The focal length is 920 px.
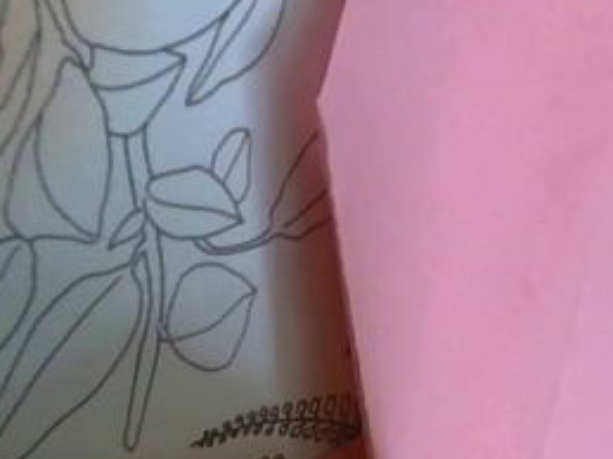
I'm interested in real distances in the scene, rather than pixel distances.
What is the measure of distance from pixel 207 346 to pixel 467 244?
0.03 meters

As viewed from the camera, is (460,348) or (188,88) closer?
(188,88)

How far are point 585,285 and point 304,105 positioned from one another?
5.9 centimetres

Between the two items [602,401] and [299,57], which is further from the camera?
[602,401]

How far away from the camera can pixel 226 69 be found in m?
0.07

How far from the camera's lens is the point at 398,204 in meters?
0.09

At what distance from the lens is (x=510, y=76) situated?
0.318 feet

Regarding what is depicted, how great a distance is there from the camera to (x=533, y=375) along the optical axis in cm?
11.4

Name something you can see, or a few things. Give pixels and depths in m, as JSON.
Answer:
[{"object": "paper", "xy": [566, 176], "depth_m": 0.110}]

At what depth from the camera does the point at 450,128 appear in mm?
92

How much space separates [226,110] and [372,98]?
16mm

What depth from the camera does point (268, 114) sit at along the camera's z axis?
2.97 inches

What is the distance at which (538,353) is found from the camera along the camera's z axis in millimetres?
114

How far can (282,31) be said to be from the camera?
0.244 ft

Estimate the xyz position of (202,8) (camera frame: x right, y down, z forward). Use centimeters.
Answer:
(-0.8, -1.6, 6.8)

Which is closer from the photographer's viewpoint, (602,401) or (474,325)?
(474,325)

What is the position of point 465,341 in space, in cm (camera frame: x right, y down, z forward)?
(1.8, 1.2, 10.1)
